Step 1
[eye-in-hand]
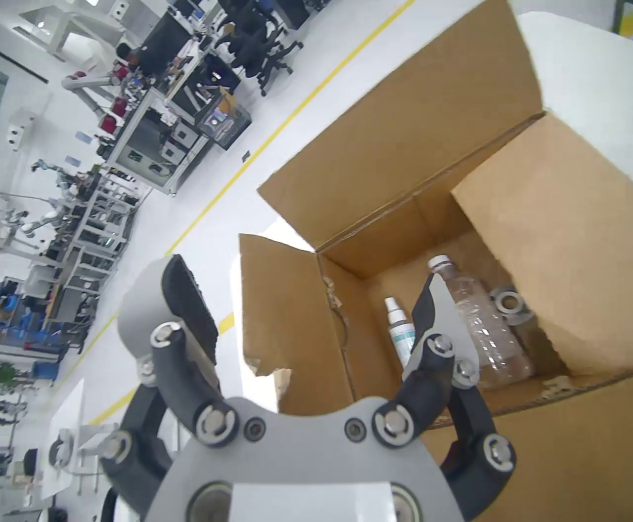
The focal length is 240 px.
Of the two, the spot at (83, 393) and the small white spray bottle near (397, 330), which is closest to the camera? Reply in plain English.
The nearer one is the small white spray bottle near (397, 330).
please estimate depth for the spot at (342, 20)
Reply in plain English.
It's about 2.22 m away.
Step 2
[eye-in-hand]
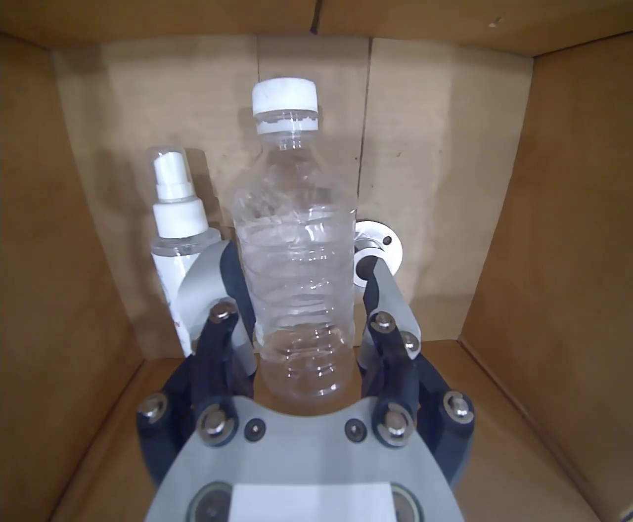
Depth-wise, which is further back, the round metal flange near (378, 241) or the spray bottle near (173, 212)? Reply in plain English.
The round metal flange, I'd say.
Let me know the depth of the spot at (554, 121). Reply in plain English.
Roughly 0.13 m from the viewpoint.
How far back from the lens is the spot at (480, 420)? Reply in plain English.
It's roughly 0.15 m from the lens.
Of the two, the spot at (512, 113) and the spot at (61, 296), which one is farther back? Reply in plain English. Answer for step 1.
Farther: the spot at (61, 296)
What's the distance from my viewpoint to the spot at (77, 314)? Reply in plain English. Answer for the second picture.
0.14 m, roughly.
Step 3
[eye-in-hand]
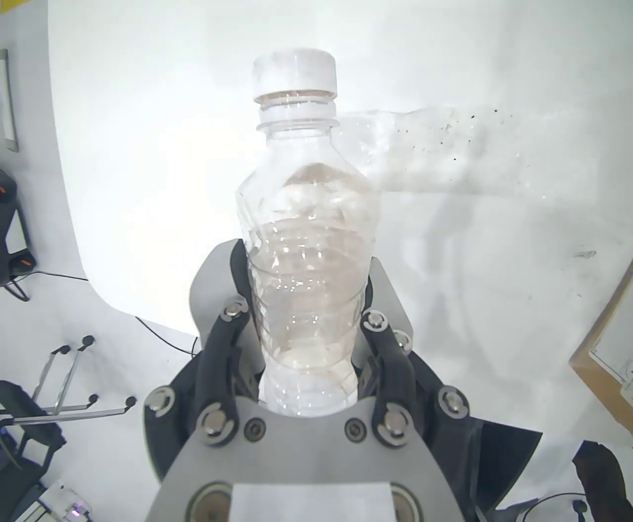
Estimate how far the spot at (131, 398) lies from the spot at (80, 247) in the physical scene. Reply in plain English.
~1.76 m
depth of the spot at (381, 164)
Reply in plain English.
Maybe 0.14 m.
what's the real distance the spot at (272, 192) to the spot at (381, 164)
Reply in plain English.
About 0.09 m apart.
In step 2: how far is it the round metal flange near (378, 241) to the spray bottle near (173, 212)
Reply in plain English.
Approximately 0.12 m.
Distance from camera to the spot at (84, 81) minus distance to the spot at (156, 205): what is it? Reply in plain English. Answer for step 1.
-1.40 m.
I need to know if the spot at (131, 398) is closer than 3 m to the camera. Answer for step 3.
Yes
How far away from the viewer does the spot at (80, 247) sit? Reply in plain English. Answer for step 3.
The depth is 0.25 m.
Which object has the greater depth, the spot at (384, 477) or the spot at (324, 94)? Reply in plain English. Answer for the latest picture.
The spot at (324, 94), by depth.
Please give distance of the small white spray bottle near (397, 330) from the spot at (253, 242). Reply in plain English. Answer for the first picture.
0.25 m or so.
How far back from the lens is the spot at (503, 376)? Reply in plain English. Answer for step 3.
Around 0.17 m.
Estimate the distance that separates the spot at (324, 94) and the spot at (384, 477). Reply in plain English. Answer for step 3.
I get 0.11 m.
